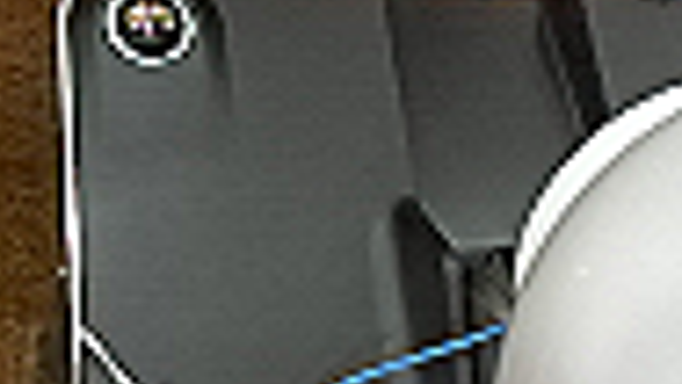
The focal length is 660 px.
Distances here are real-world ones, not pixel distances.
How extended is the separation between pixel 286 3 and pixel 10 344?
1.384 feet

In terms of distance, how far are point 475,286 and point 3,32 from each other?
21.13 inches

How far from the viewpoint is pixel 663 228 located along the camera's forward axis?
0.13 meters

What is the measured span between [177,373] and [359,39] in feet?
0.85

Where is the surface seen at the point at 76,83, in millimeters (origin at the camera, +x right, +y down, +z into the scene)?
(-162, -67, 424)

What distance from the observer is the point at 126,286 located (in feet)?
1.33

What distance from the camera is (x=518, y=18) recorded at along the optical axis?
0.58 m

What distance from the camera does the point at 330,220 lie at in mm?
441

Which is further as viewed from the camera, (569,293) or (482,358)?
(482,358)

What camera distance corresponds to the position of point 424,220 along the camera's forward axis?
0.45 m

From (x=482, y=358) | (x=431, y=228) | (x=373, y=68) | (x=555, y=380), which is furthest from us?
(x=373, y=68)

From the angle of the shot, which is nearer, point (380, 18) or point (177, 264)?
point (177, 264)

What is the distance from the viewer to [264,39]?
465 mm

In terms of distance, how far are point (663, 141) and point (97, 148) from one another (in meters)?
0.35

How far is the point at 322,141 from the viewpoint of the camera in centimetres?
45.6

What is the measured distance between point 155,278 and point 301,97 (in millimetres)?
154

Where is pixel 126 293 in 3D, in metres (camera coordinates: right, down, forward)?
(-0.126, 0.060, 0.403)

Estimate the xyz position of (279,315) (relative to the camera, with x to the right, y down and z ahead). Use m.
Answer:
(-0.038, 0.077, 0.417)

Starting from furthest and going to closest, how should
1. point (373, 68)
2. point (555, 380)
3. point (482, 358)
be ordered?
1. point (373, 68)
2. point (482, 358)
3. point (555, 380)

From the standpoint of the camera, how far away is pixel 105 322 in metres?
0.40

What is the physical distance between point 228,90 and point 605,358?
1.190 ft

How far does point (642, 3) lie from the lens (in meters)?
0.57

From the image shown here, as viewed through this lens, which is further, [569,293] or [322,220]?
[322,220]
